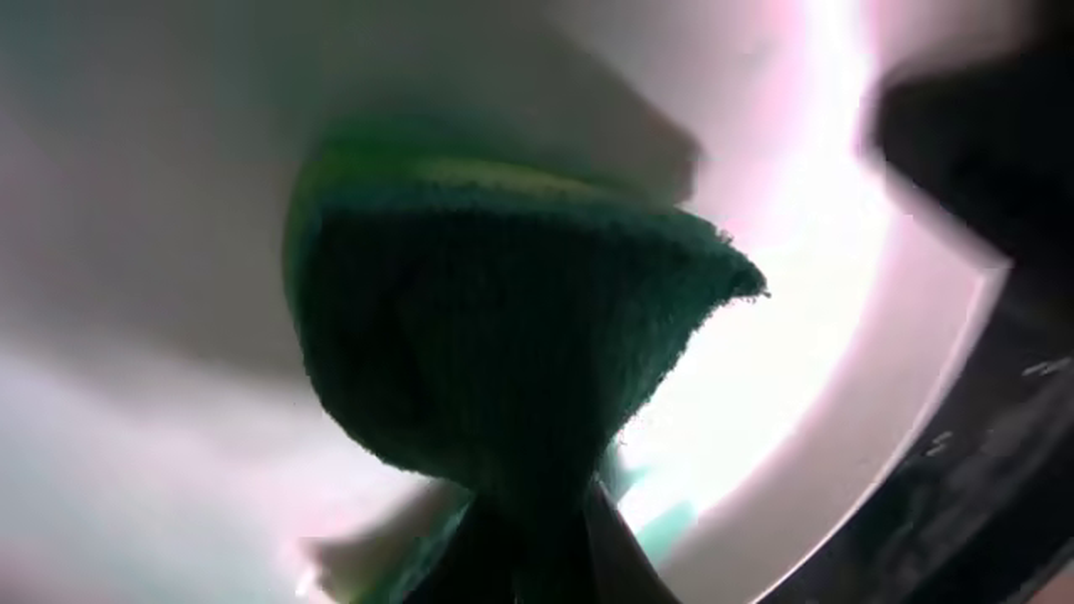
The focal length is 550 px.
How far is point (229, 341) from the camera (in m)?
0.081
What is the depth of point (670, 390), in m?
0.113
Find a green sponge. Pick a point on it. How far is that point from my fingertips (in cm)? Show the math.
Where the fingertips would meet: pixel (535, 496), depth ≈ 9.5 cm
Green sponge: pixel (502, 319), depth ≈ 7.5 cm
Forward = object depth − fingertip depth = 7.5 − 9.5 = -2.0 cm
Right of the fingertips ≈ -0.4 cm
Down from the fingertips ≈ -3.1 cm
Total distance = √(forward² + right² + down²) = √((-2.0)² + (-0.4)² + (-3.1)²) = 3.7 cm
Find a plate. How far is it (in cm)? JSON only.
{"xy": [151, 453], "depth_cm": 8.6}
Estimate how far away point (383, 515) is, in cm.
10.6
